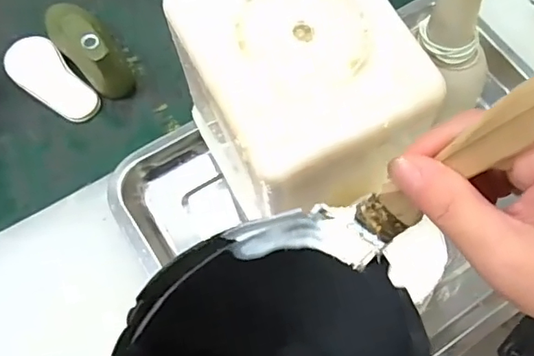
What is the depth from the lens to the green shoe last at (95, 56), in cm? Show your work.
Edges: (52, 4), (132, 93)
Real span across the line of sight ≈ 12.5 cm
Span in the image = √((132 - 52)² + (93 - 4)²) = 120 px
Focal length ≈ 520 px
Depth = focal length × real span / span in the image = 520 × 12.5 / 120 = 54.2 cm
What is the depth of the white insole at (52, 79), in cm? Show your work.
Edges: (13, 42), (90, 119)
Real span across the line of sight ≈ 11.5 cm
Span in the image = √((90 - 13)² + (119 - 42)²) = 109 px
Depth = focal length × real span / span in the image = 520 × 11.5 / 109 = 54.9 cm
